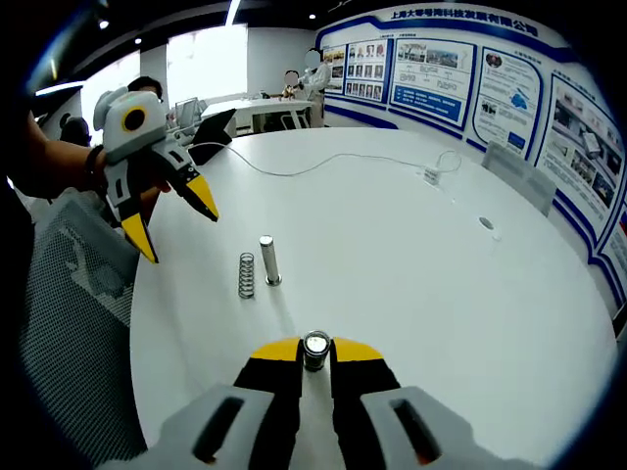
Query: Check whether the distance from the camera to the spot at x=413, y=190 is below 27 in.
a) Yes
b) No
Result: a)
Query: What's the additional depth of the spot at x=437, y=285 compared with the bare pin at x=267, y=259?
a) 5.7 in
b) 12.5 in
c) 1.2 in
d) 2.6 in
Result: c)
Query: Range to the spot at x=362, y=315?
a) 14.4 in
b) 28.6 in
c) 7.3 in
Result: c)
